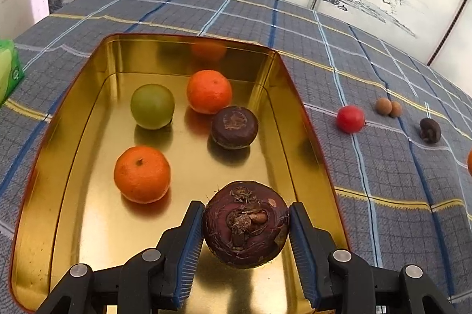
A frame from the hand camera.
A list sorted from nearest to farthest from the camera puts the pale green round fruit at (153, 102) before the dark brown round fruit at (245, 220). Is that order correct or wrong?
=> wrong
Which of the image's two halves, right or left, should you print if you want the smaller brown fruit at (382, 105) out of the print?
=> left
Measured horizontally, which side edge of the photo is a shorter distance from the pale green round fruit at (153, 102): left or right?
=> left
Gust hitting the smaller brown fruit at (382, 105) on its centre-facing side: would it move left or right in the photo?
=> right
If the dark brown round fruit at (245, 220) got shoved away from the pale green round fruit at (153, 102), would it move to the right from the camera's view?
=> yes
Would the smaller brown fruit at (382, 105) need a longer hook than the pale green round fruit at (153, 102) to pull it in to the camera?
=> yes
